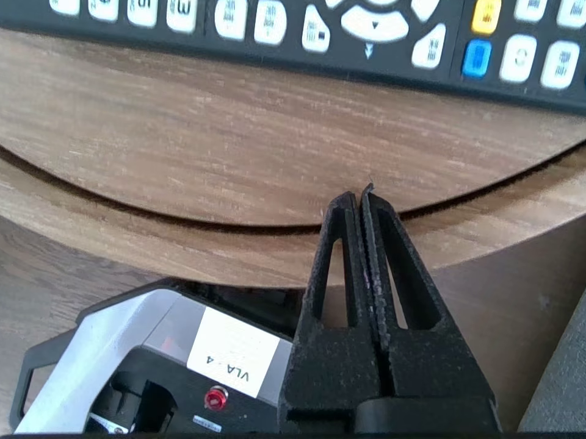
**What depth would a depth sensor at the camera report for the spot at pixel x=546, y=146?
a) 5 in b) 9 in**
a) 5 in

**What depth would a depth sensor at the camera report for the spot at pixel x=469, y=137?
a) 5 in b) 8 in**
a) 5 in

**What depth would a depth sensor at the camera report for the spot at pixel x=137, y=207?
a) 6 in b) 3 in c) 11 in d) 20 in**
a) 6 in

**What depth would a depth sensor at the camera report for the spot at pixel x=427, y=134?
a) 17 in b) 8 in c) 5 in d) 12 in**
c) 5 in

**What depth would a depth sensor at the camera report for the spot at pixel x=508, y=154?
a) 5 in b) 10 in**
a) 5 in

**What depth would a depth sensor at the camera report for the spot at pixel x=148, y=68?
a) 24 in b) 3 in c) 5 in d) 12 in**
c) 5 in

**How much distance lies between the spot at pixel x=469, y=137 and the spot at pixel x=389, y=150, point to point?
a) 8 in b) 2 in c) 4 in d) 1 in**
d) 1 in

